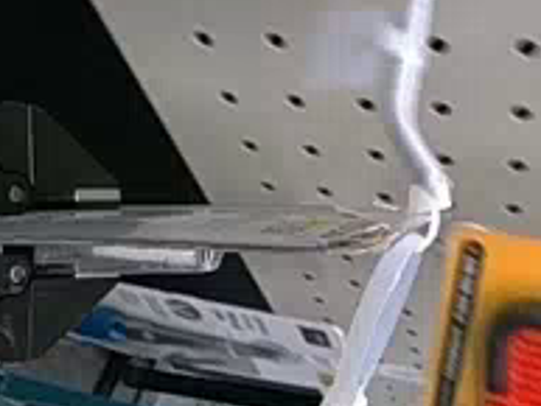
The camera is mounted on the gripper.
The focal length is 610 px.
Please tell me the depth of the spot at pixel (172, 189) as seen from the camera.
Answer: Depth: 13.9 inches.
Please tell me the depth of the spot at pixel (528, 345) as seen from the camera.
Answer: Depth: 8.3 inches.
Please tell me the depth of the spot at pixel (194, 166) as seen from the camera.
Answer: Depth: 12.9 inches.
